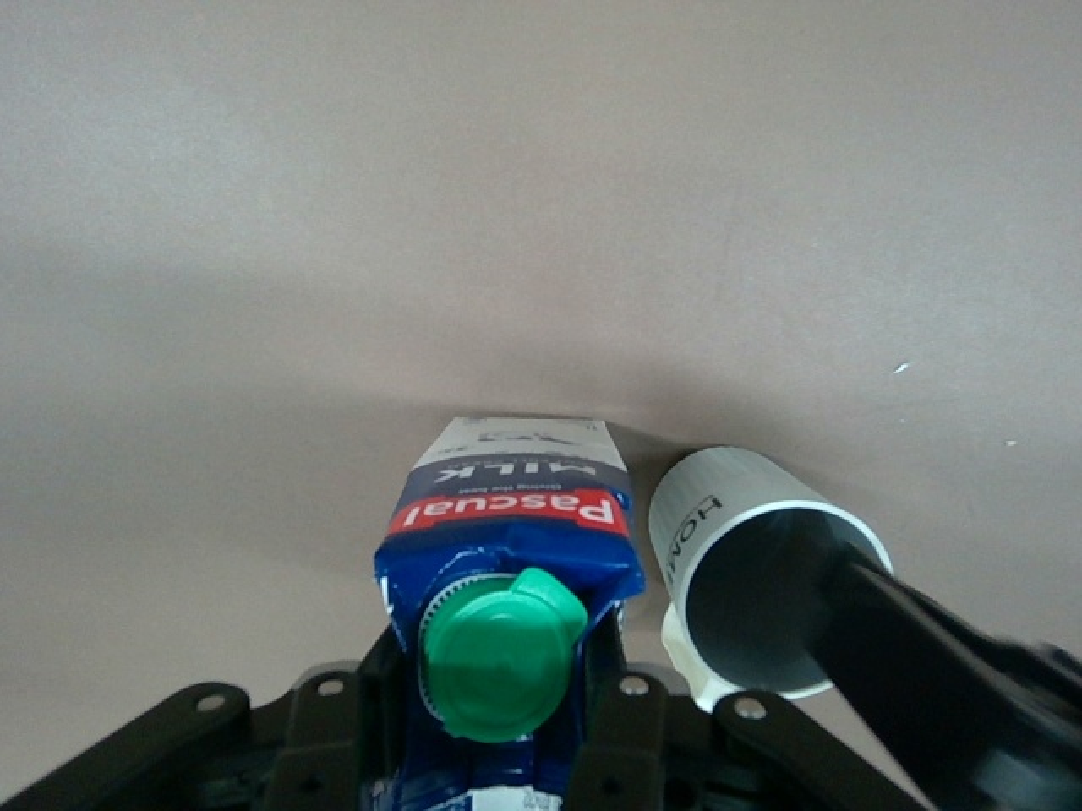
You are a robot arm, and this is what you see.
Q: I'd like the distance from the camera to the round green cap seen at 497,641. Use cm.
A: The camera is 12.7 cm from the round green cap seen at 497,641.
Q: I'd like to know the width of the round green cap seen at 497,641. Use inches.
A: 1.2 in
